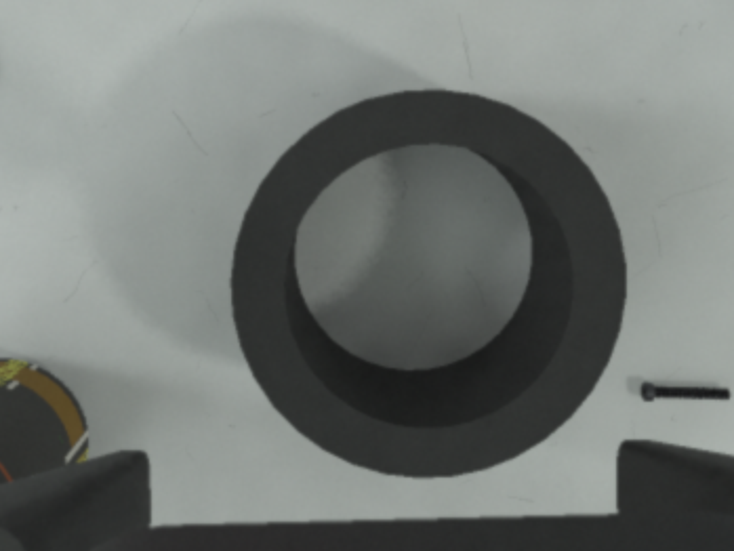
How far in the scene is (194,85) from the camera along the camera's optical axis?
248 mm

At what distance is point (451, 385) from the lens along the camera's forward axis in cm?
25.1

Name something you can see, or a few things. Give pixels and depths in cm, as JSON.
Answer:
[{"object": "bolt", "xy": [682, 392], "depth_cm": 26.9}]

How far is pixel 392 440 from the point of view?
223 millimetres

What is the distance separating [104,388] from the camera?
26.8 centimetres

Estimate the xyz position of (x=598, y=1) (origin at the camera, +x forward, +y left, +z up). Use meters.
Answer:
(0.246, -0.072, 0.085)

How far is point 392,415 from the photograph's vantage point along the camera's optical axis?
229 millimetres

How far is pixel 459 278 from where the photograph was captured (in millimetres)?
264

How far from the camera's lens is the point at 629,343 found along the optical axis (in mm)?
270

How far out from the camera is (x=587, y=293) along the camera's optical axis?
0.216 m
